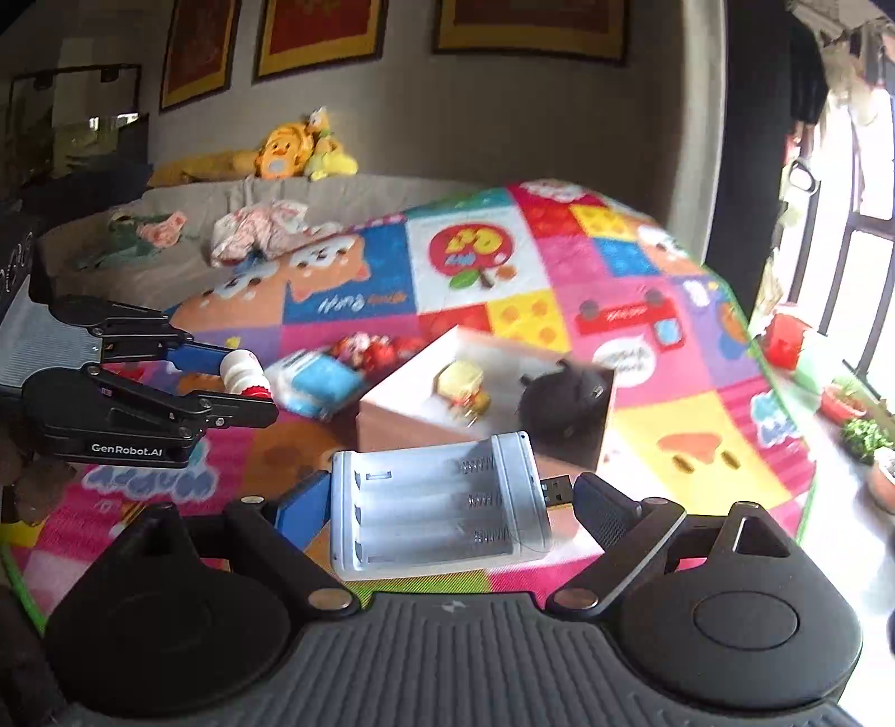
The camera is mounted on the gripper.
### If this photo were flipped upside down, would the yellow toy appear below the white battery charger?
yes

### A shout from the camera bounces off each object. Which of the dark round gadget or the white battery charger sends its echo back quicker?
the white battery charger

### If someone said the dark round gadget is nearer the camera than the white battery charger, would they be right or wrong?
wrong

